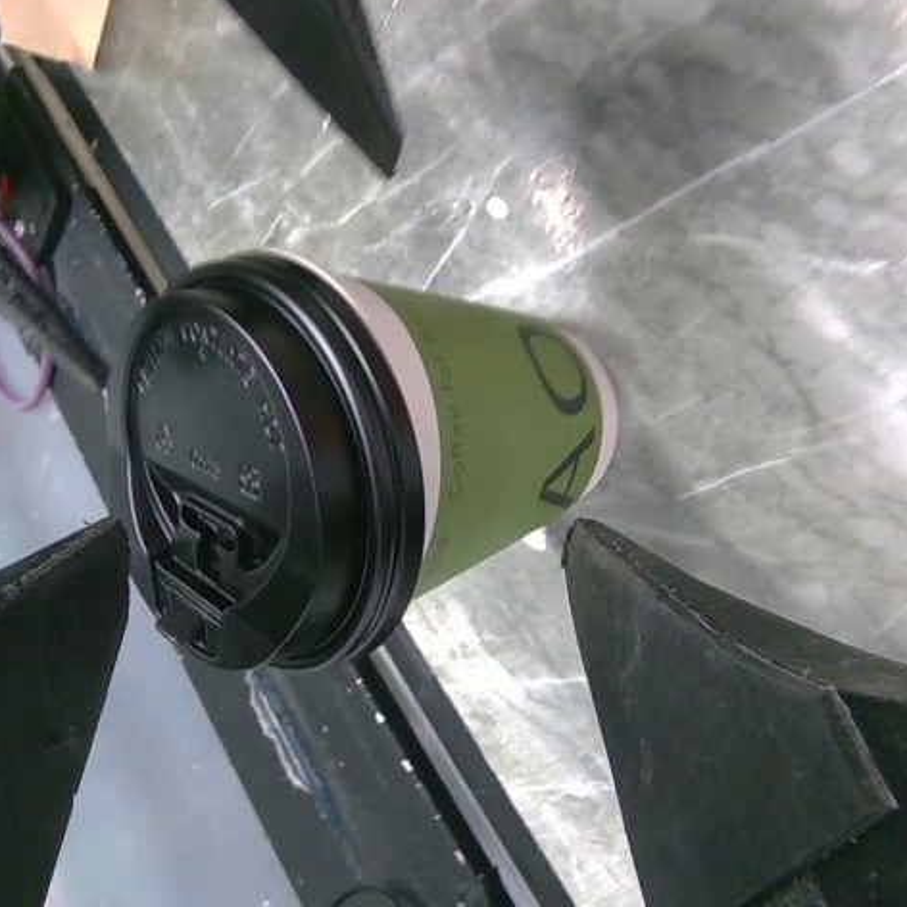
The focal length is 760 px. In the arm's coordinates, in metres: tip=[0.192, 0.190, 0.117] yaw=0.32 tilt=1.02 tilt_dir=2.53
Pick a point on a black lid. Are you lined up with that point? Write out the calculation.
Black lid: pixel (269, 465)
Going straight down, the gripper lands at: (348, 535)
Gap right in the picture ≈ -0.004 m
Gap up in the picture ≈ 0.015 m
Picture right, in the arm's axes = (cos(yaw), sin(yaw)) = (cos(0.32), sin(0.32)) = (0.949, 0.315)
Picture up, in the arm's axes = (-sin(yaw), cos(yaw)) = (-0.315, 0.949)
Move = gap right · picture right + gap up · picture up = -0.004 · (0.949, 0.315) + 0.015 · (-0.315, 0.949) = (-0.009, 0.013) m
Goal = tip + move = (0.192, 0.190) + (-0.009, 0.013) = (0.183, 0.203) m
Length of the move = √((-0.009)² + 0.013²) = 0.016 m
Lined up (within 0.02 m)? 0.016 < 0.02, so yes
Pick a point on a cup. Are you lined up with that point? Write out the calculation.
Cup: pixel (333, 441)
Going straight down, the gripper lands at: (348, 535)
Gap right in the picture ≈ 0.010 m
Gap up in the picture ≈ 0.020 m
Picture right, in the arm's axes = (cos(yaw), sin(yaw)) = (cos(0.32), sin(0.32)) = (0.949, 0.315)
Picture up, in the arm's axes = (-sin(yaw), cos(yaw)) = (-0.315, 0.949)
Move = gap right · picture right + gap up · picture up = 0.010 · (0.949, 0.315) + 0.020 · (-0.315, 0.949) = (0.003, 0.022) m
Goal = tip + move = (0.192, 0.190) + (0.003, 0.022) = (0.195, 0.212) m
Length of the move = √(0.003² + 0.022²) = 0.022 m
Lined up (within 0.02 m)? 0.022 ≥ 0.02, so no
